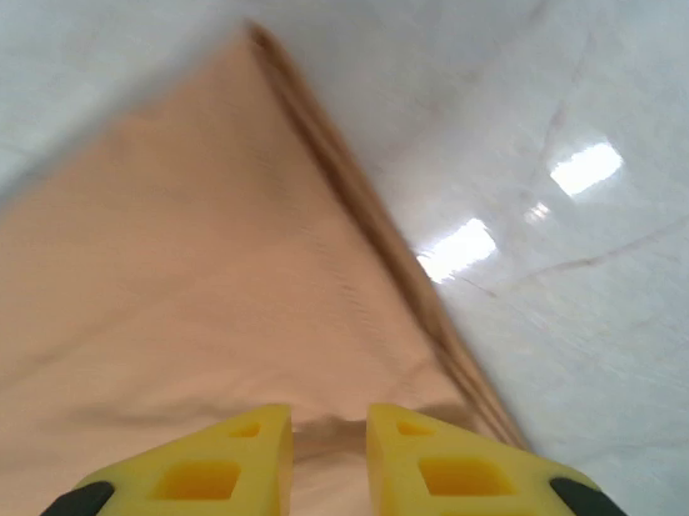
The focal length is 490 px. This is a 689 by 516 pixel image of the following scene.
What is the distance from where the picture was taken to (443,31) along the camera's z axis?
11.5cm

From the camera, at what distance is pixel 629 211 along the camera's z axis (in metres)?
0.13

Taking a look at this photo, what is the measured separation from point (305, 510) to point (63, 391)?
0.340ft

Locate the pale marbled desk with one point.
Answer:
(578, 168)

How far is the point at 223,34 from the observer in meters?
0.12

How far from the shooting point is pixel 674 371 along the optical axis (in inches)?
6.12

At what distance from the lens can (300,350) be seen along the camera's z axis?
160mm

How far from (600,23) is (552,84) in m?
0.02

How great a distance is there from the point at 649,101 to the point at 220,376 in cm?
14.8

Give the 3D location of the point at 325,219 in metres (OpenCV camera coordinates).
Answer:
(-0.005, -0.011, 0.139)

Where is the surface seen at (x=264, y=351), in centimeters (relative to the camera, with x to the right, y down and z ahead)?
(-2.6, 3.1, 16.2)

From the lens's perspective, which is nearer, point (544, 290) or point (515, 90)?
point (515, 90)

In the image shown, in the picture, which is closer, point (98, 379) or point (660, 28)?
point (660, 28)

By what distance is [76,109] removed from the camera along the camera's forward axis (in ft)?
0.42

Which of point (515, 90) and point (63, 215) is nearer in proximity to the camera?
point (515, 90)

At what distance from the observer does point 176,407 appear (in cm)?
17.6

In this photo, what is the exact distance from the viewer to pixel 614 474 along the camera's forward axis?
0.18 m

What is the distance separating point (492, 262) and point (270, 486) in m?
0.10
